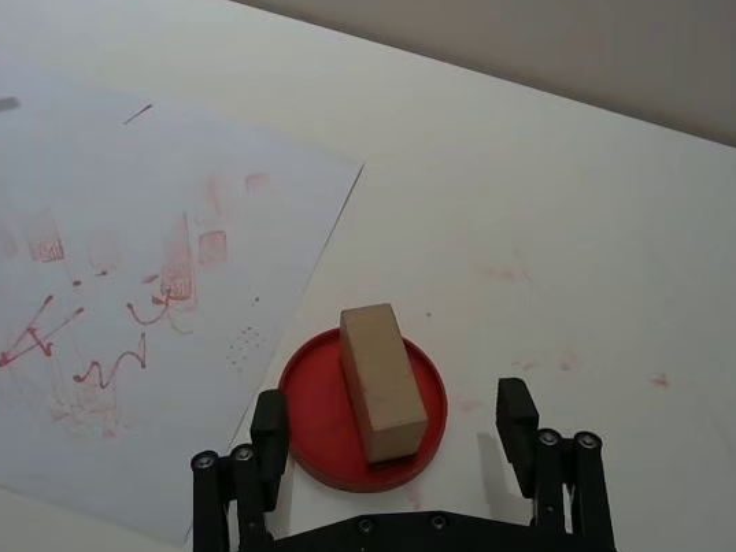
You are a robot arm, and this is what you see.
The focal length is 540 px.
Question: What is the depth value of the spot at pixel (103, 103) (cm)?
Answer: 29.9 cm

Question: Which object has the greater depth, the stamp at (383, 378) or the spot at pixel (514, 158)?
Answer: the spot at pixel (514, 158)

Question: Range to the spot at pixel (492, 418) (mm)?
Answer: 225 mm

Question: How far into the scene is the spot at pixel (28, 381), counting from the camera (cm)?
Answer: 21.4 cm

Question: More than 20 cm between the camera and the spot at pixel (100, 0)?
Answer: yes

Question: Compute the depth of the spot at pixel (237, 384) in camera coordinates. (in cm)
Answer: 22.2 cm

